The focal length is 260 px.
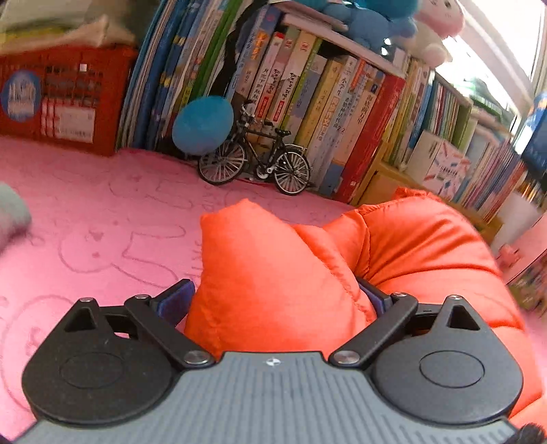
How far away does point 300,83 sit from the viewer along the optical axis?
31.7 cm

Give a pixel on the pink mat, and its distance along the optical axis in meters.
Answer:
(102, 212), 0.189 meters

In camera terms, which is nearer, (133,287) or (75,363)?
(75,363)

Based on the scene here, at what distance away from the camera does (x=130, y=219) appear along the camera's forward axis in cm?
19.7

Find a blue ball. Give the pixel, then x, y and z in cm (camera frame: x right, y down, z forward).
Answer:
[202,124], at (-7.9, -10.8, 26.6)

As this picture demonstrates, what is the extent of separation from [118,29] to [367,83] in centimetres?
33.5

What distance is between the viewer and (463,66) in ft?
1.343

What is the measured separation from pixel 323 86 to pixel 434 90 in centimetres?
23.9

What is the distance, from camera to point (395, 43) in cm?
31.7

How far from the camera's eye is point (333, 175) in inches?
15.62

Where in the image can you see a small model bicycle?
[254, 161]

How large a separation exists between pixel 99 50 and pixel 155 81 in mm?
86

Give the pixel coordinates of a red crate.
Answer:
(61,101)

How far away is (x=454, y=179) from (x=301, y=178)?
12.21 inches

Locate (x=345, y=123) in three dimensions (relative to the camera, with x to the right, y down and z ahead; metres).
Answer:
(0.112, -0.148, 0.357)

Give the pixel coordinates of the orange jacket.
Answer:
(392, 259)

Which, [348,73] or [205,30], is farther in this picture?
[348,73]

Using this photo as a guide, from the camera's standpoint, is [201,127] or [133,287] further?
[201,127]

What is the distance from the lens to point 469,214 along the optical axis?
18.10 inches

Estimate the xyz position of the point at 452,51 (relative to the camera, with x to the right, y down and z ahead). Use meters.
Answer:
(0.434, -0.407, 0.391)

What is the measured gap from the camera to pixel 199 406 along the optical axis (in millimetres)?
43

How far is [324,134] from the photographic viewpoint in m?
0.366
